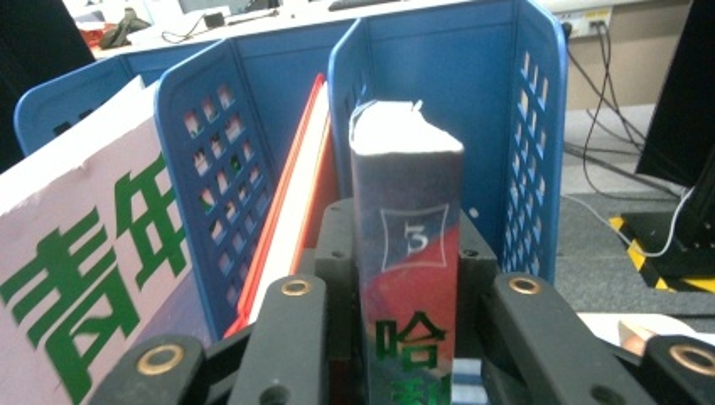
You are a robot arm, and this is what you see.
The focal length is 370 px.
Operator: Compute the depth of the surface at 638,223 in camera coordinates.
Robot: 126.3cm.
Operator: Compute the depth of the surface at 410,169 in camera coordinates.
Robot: 6.3cm.
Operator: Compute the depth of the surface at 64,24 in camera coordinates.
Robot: 105.4cm.
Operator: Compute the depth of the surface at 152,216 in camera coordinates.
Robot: 16.1cm.
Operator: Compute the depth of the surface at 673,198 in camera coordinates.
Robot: 136.6cm.
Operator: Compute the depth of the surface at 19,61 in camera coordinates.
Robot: 110.1cm.
